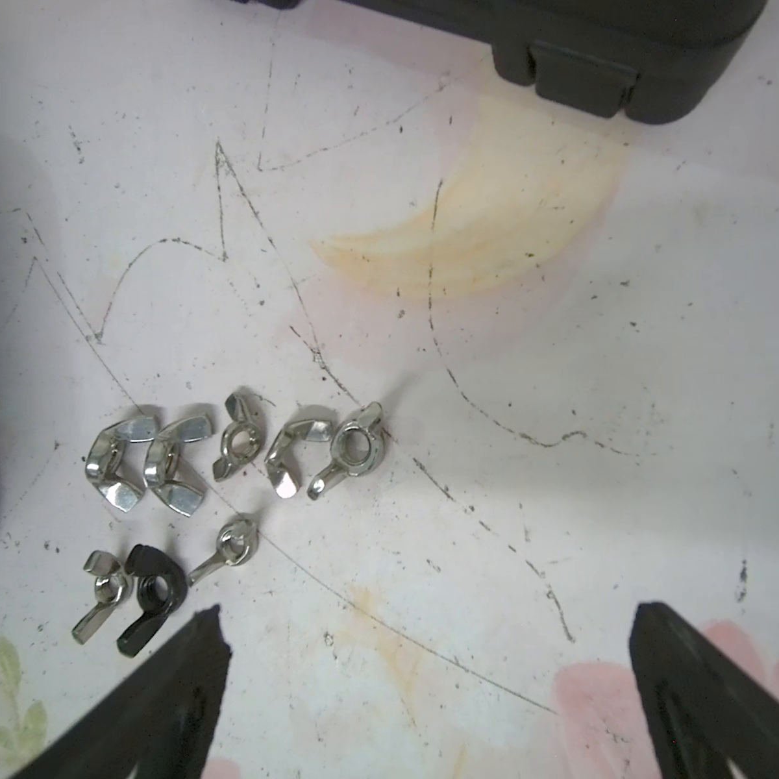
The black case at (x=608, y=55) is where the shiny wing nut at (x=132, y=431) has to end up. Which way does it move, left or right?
right
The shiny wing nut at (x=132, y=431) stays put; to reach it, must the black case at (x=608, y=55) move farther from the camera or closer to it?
farther
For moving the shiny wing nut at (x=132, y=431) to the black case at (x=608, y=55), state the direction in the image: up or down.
up
